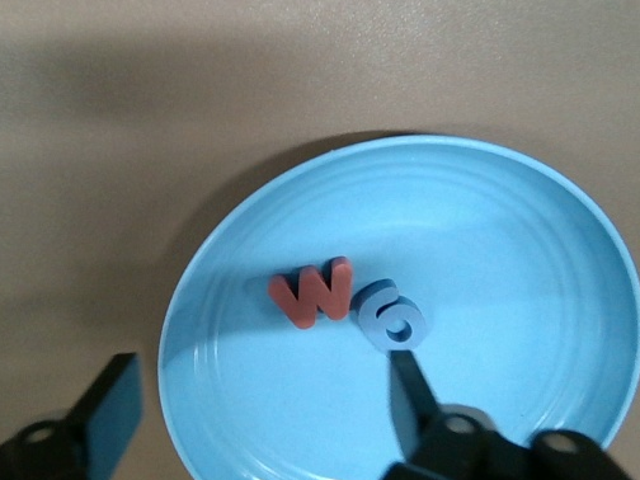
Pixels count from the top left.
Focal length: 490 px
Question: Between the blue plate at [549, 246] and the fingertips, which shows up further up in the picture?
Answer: the blue plate at [549, 246]

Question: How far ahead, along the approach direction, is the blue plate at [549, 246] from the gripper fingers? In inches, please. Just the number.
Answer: 1.7

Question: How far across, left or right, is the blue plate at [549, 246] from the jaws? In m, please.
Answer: 0.117 right

